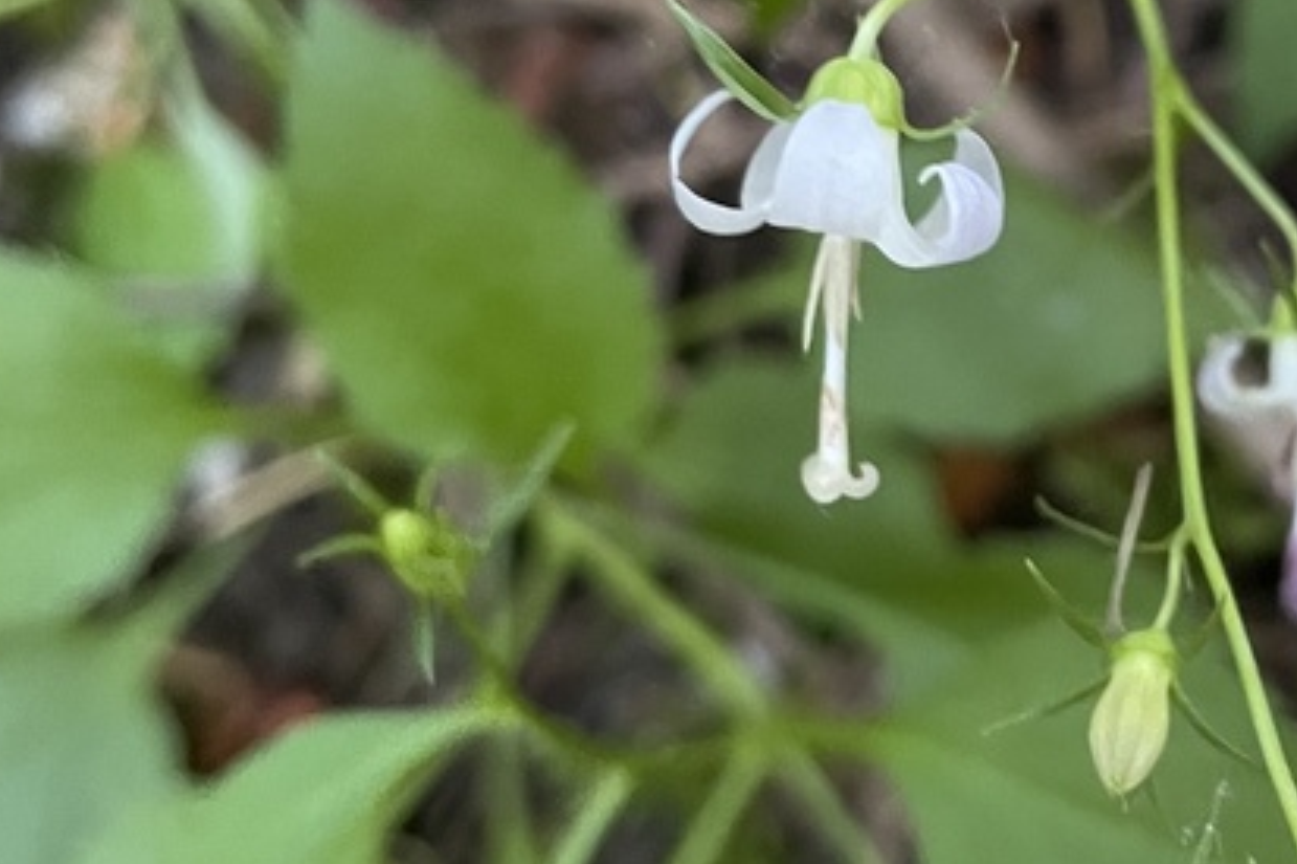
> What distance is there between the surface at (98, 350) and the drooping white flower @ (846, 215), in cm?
11.2 cm
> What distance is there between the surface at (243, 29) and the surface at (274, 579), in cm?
4.8 cm
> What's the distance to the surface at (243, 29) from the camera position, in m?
0.319 m
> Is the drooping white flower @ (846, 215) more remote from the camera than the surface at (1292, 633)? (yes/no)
no
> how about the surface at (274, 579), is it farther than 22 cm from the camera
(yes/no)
yes
